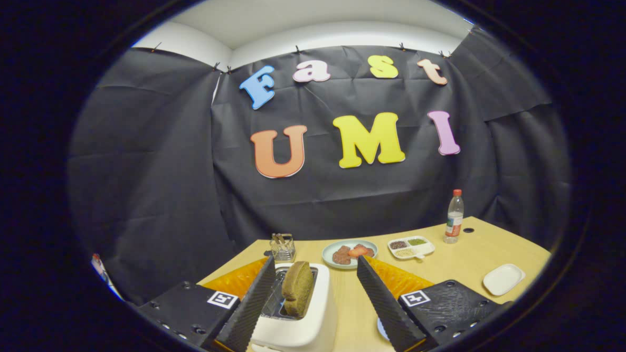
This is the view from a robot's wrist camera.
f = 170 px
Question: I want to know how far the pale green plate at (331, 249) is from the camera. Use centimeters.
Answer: I'd say 59.9 cm.

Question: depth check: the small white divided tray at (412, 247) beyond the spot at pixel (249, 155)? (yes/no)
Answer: No

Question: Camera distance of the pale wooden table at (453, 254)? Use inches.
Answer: 13.7 in, roughly.

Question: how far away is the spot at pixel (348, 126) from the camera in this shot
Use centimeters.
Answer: That's 86.3 cm.

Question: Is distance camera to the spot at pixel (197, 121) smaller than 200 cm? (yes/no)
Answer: Yes

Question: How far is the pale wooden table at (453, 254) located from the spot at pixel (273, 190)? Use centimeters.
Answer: approx 89.8 cm

